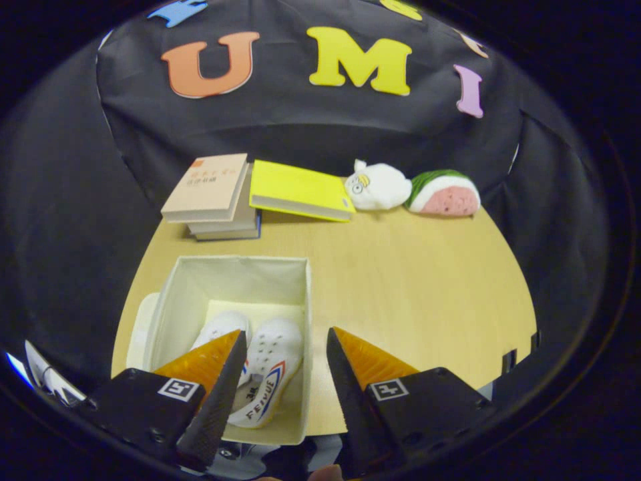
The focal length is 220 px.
Say the depth of the open white storage box at x=230, y=267.
A: 28.2cm
B: 14.1cm

A

how far away is the surface at x=384, y=333 from the camera in this shot
A: 19.8cm
B: 35.9cm

B

Distance of the surface at x=444, y=292 from the lens?
A: 42.7cm
B: 86.3cm

A

Identify whichever of the yellow book at x=300, y=190 and the lid at x=141, y=331 lies farther from the camera.
A: the yellow book
B: the lid

A

How far into the scene is the watermelon slice at x=445, y=194, counting from the camera?
A: 54.2cm
B: 111.6cm

A

Of the small white plush toy at x=378, y=187 and the light wooden table at x=416, y=294, which sits deeper in the scene?
A: the light wooden table
B: the small white plush toy

B

From where this photo was taken, how far away is the surface at x=354, y=324?
A: 370.8cm
B: 172.0cm
C: 37.0cm
D: 79.8cm

C

What distance separates the yellow book at x=300, y=190 from the light wooden table at x=416, y=294?
A: 286.1cm
B: 38.6cm
C: 75.2cm
D: 146.7cm

B

